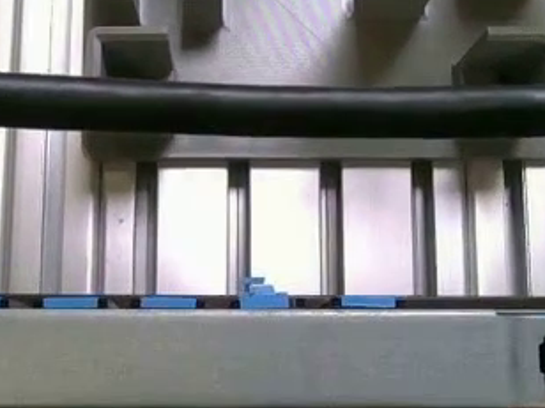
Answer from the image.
Query: Depth check: is the surface at <517, 281> in front of the surface at <213, 329> from the camera's point of view? Return a boolean.
Result: false
Query: Depth check: is the surface at <287, 9> in front of the surface at <420, 315> from the camera's point of view? Return a boolean.
Result: false
Query: Depth check: is the case wall located at <191, 357> in front of the surface at <489, 80> from the camera's point of view? Return a boolean.
Result: true
Query: Depth check: is the surface at <53, 29> in front of the surface at <266, 332> from the camera's point of view? Return a boolean.
Result: false
